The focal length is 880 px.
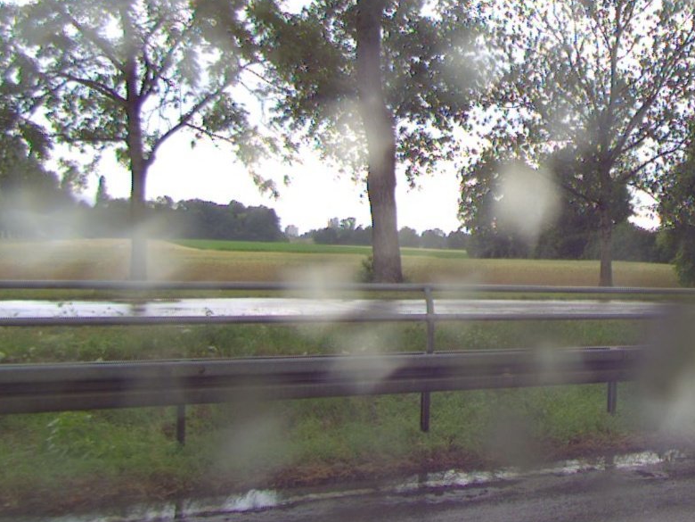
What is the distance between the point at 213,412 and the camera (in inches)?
334

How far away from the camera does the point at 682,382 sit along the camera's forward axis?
394 inches

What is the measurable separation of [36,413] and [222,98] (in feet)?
53.4

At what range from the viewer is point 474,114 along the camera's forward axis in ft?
101

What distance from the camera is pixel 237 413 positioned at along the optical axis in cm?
830

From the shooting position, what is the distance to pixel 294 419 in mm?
7761

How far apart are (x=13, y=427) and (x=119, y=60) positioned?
16622mm

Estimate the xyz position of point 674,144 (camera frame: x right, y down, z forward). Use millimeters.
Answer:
(12009, -4194, 30860)

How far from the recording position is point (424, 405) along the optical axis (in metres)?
8.72

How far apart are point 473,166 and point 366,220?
3477 mm

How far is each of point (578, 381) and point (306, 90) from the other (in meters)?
17.2

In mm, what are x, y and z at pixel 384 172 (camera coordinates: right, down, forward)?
(1138, -2439, 25810)

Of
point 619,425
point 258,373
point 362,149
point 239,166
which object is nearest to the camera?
point 258,373

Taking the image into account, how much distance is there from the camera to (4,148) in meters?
23.7

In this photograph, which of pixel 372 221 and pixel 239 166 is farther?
pixel 372 221

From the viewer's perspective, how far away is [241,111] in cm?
2291

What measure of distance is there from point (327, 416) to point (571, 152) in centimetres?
2101

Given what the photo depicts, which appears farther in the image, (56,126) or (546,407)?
(56,126)

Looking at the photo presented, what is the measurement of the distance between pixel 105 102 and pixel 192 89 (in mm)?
1954

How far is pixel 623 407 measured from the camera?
8.08m

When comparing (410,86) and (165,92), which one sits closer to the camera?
(165,92)

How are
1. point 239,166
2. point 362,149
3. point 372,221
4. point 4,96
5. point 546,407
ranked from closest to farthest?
point 546,407 → point 4,96 → point 239,166 → point 372,221 → point 362,149

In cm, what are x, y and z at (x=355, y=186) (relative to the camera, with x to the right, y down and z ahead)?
(34, -211, 2660)
